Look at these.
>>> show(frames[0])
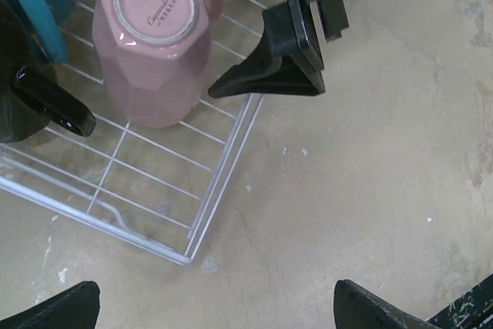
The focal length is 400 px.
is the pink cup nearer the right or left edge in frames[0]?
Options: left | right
left
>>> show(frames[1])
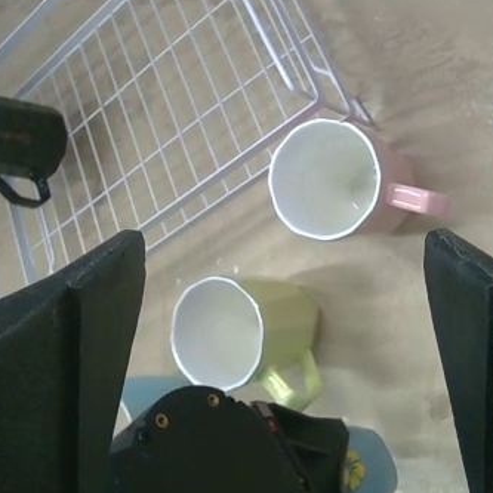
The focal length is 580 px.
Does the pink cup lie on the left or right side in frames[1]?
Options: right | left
right
